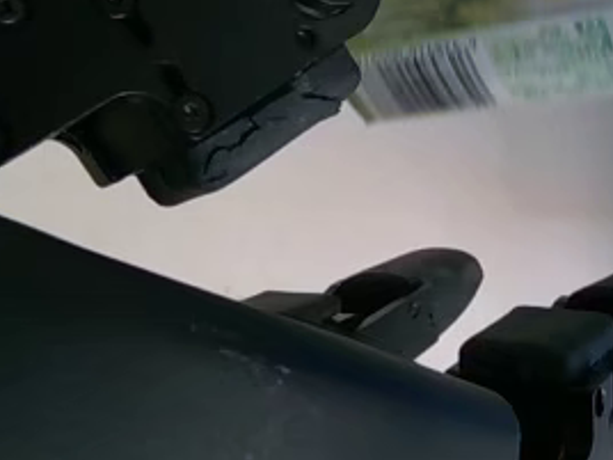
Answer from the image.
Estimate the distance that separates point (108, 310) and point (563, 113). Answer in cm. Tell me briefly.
~19.8 centimetres
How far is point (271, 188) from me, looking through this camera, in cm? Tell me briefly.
31.7 centimetres from the camera.
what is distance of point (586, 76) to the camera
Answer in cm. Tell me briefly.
It's 17.9 centimetres away.
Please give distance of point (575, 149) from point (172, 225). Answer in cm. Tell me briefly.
My estimate is 16.7 centimetres.
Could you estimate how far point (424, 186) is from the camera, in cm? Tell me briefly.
Depth: 28.9 centimetres.
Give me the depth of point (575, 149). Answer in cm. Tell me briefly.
Around 25.1 centimetres.
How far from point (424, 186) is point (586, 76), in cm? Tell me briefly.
Looks like 11.3 centimetres.
